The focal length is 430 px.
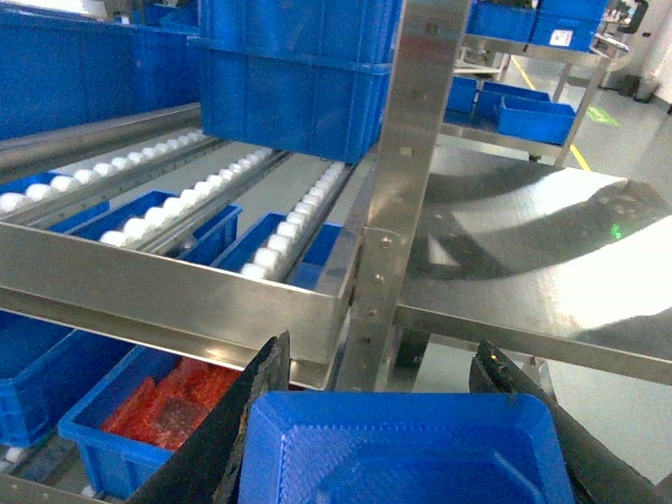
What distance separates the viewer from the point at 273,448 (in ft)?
0.19

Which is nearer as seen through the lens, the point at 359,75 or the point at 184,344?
the point at 184,344

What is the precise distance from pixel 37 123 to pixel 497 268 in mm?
702

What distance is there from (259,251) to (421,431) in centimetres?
37.7

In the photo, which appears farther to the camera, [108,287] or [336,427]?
[108,287]

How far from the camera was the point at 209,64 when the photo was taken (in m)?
0.73

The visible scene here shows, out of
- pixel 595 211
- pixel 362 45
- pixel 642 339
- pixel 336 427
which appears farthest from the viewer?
pixel 595 211

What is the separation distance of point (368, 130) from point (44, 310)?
22.31 inches

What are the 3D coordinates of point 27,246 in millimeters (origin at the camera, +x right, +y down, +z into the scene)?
(-261, -14, 349)

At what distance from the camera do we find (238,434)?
0.227 feet

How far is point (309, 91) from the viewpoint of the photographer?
716 mm

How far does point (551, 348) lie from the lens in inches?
20.23

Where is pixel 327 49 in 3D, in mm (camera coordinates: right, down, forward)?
(-27, -344, 681)

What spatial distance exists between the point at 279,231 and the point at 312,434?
428 mm

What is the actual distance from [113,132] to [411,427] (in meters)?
0.76

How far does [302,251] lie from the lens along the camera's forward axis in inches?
19.42

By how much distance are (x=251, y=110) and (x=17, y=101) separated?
0.34 metres

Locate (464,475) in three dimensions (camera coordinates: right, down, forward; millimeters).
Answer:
(16, 29, 58)

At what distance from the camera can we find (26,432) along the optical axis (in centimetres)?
73.0

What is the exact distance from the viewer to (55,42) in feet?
2.01

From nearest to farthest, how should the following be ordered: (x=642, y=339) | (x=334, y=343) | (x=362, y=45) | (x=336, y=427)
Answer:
(x=336, y=427)
(x=334, y=343)
(x=642, y=339)
(x=362, y=45)

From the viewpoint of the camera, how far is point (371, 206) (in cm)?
41.5

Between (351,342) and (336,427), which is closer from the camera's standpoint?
(336,427)
